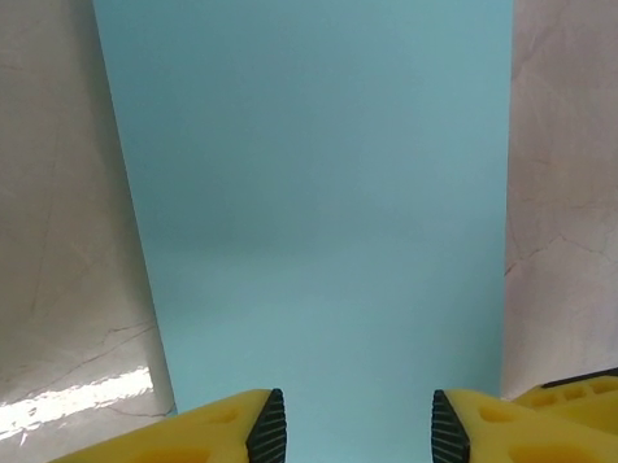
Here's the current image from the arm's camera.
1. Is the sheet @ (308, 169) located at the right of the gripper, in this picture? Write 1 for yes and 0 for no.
0
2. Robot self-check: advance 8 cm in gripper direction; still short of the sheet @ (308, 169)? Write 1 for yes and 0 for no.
0
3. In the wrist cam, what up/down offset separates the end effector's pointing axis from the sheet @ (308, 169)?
3.0 cm up
